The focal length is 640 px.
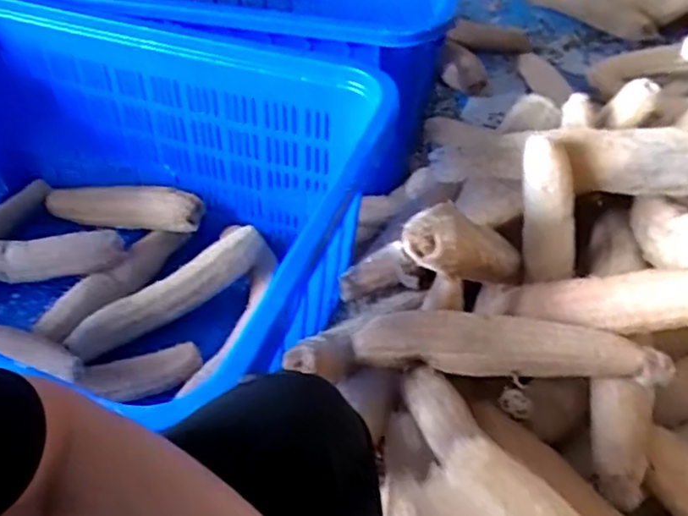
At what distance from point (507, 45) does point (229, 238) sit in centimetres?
98.6

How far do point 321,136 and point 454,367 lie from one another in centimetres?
39.1

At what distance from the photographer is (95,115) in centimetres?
107.4

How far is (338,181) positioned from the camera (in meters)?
0.997

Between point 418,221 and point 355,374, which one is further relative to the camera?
point 355,374

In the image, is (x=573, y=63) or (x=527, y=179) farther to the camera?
(x=573, y=63)

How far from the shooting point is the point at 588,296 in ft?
2.509

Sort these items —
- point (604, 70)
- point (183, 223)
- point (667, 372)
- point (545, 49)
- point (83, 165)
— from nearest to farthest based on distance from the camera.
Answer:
point (667, 372)
point (183, 223)
point (83, 165)
point (604, 70)
point (545, 49)

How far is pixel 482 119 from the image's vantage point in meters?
1.416

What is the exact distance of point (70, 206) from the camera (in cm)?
115.4

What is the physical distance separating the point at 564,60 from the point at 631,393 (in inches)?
43.50

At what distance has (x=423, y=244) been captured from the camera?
746 millimetres

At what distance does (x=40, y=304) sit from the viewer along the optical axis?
3.534 ft

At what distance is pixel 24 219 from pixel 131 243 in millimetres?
222

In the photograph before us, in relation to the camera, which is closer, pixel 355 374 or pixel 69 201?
pixel 355 374

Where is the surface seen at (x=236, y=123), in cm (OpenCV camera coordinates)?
(-16.7, -20.7, 97.4)

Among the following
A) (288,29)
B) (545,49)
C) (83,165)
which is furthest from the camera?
(545,49)

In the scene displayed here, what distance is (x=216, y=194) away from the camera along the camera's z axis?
1.093 m

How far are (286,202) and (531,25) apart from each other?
0.953 metres

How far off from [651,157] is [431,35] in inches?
13.52

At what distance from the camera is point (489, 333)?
73.9cm

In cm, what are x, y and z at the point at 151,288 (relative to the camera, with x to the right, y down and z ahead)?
(-30.3, 4.7, 98.1)

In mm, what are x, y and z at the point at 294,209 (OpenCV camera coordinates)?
(-84, -83, 1078)
